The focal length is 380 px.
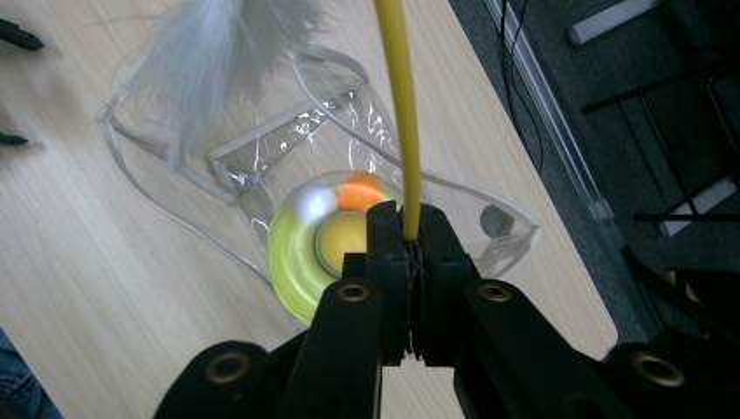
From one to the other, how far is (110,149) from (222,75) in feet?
0.451

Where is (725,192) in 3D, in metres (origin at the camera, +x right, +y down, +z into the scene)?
(1.279, -0.058, 1.355)

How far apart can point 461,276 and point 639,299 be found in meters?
1.525

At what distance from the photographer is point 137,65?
39.8 cm

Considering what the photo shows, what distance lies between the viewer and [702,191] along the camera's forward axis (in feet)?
4.376

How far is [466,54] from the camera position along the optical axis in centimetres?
48.5

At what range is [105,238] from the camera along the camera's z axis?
0.384 meters

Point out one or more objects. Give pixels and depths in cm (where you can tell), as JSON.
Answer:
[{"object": "feather", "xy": [219, 60], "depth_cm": 40.7}, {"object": "wand", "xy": [402, 112]}]

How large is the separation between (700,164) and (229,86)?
5.399 feet

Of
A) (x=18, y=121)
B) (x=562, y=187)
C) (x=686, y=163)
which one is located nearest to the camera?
(x=18, y=121)

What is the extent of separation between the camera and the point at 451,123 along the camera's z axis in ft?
1.566

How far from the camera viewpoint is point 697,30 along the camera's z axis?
137.1cm

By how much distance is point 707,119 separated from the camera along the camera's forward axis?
4.507 feet

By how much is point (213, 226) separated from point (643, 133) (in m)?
1.459

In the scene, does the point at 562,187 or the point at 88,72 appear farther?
the point at 562,187

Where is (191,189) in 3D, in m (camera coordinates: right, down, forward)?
(-0.190, -0.021, 0.404)

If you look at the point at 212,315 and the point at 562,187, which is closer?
the point at 212,315

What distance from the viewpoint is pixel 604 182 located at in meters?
1.261
